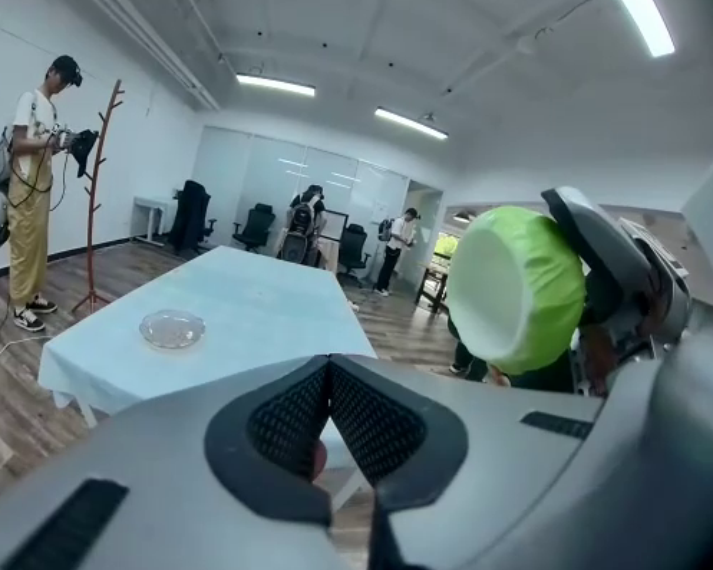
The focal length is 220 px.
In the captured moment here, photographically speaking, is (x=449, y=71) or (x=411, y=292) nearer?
(x=449, y=71)

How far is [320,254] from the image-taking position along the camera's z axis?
343.0cm

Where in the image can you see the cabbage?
(517,287)

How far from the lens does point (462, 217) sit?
4407 mm

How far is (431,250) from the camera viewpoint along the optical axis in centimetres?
460.2

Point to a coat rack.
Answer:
(91, 191)

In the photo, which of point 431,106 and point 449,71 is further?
point 431,106

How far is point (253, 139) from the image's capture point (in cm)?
312.6

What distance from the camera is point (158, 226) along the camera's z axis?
7.781ft

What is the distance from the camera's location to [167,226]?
7.946ft

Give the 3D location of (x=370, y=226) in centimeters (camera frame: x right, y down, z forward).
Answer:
(30.2, -116.5, 422.0)

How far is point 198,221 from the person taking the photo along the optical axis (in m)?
2.417

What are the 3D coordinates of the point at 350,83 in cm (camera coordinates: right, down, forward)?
(2.2, -342.5, 279.9)

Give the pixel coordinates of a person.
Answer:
(36, 191)

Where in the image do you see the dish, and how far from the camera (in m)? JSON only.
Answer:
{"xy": [172, 329], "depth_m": 0.430}

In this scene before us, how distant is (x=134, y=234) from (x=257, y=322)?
341.9cm

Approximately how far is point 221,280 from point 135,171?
298.4 cm

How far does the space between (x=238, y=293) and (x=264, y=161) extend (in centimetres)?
363.7

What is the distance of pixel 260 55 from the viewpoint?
79.79 inches

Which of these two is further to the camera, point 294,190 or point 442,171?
point 442,171

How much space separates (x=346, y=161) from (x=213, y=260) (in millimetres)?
3590
